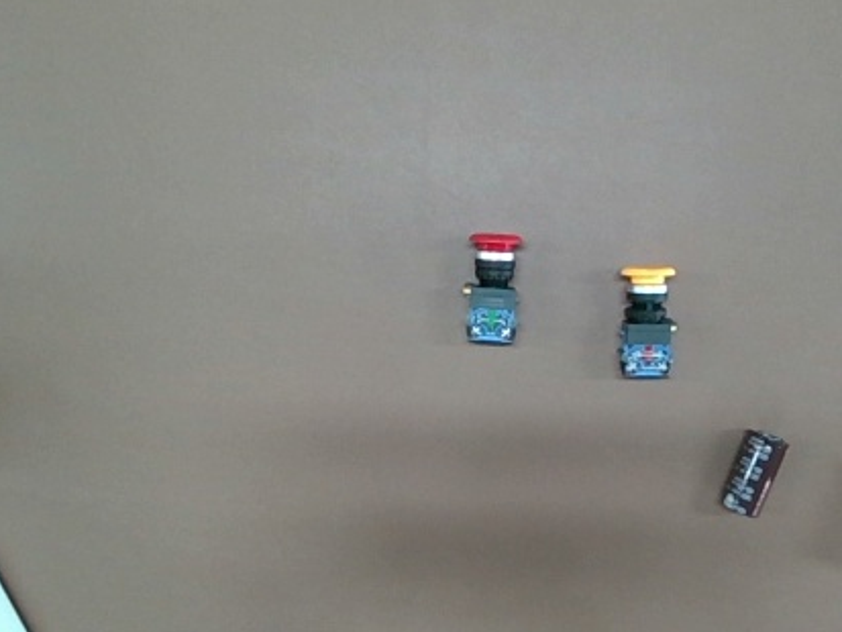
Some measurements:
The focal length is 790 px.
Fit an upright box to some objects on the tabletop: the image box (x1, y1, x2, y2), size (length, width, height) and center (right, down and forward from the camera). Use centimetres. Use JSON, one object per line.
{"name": "black cylindrical capacitor", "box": [722, 430, 787, 518], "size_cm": [6.3, 2.7, 2.6], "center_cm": [24.8, 11.6, 56.9]}

